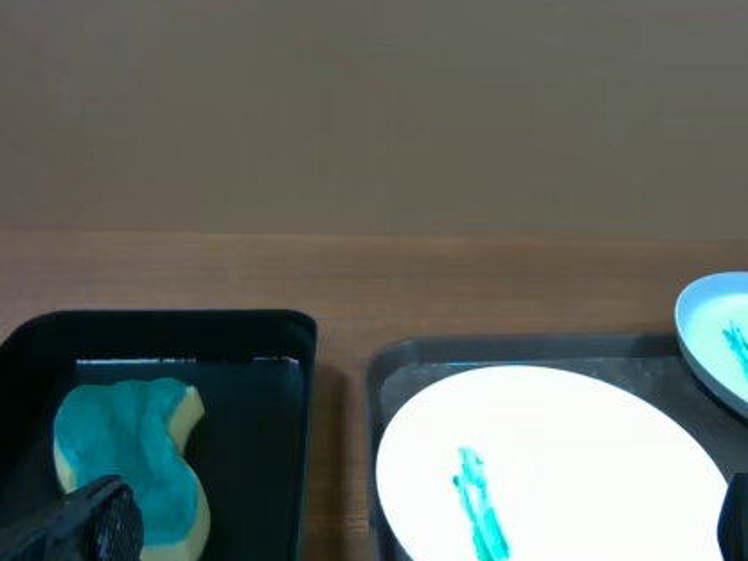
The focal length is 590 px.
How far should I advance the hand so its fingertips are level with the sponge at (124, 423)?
6.7 in
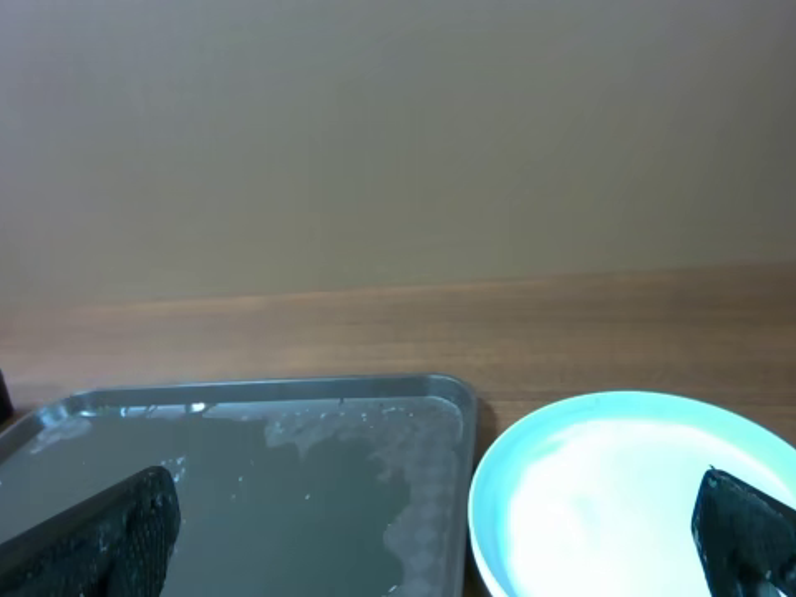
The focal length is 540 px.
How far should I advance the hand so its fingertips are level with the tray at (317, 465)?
8.8 in
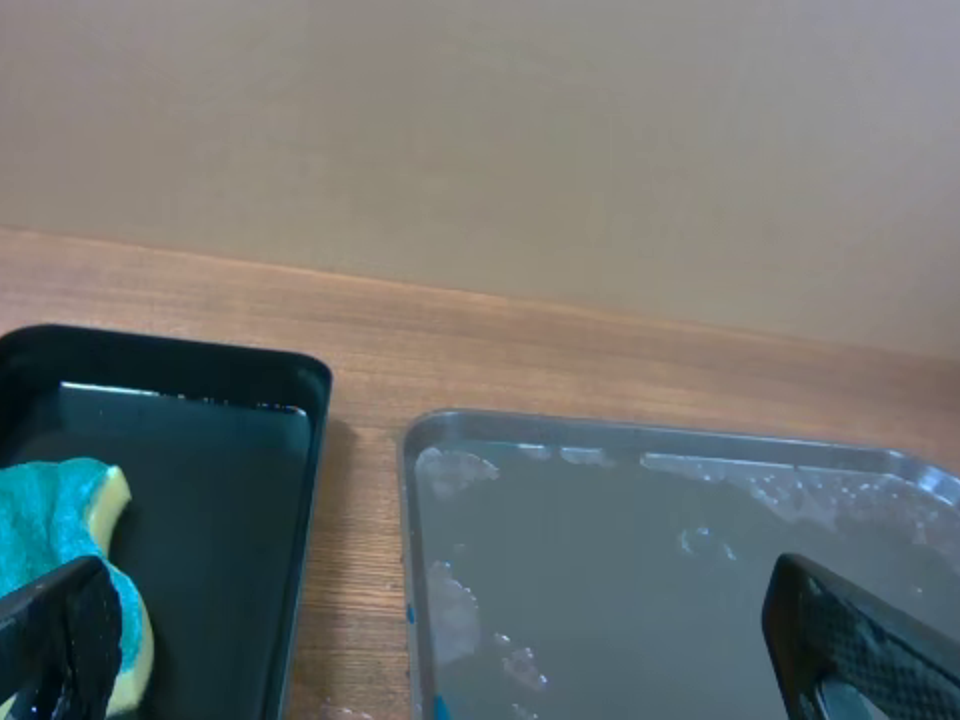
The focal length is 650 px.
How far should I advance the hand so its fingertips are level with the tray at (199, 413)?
10.5 in
